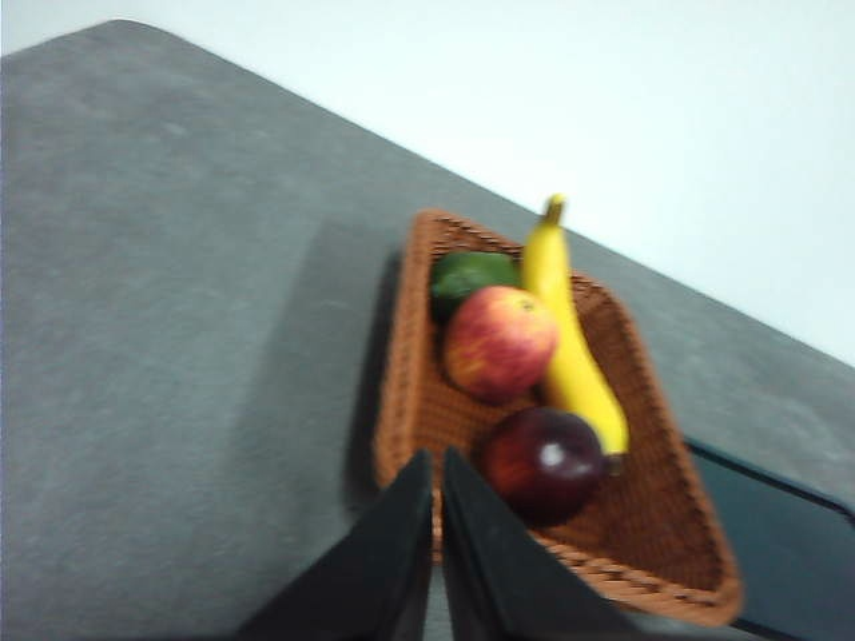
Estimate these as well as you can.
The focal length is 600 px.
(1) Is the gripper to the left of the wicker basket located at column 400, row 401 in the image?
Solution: nope
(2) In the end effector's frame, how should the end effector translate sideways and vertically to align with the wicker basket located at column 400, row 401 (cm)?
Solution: left by 1.9 centimetres, down by 6.3 centimetres
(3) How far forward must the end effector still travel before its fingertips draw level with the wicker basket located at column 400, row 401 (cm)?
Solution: ~14.6 centimetres
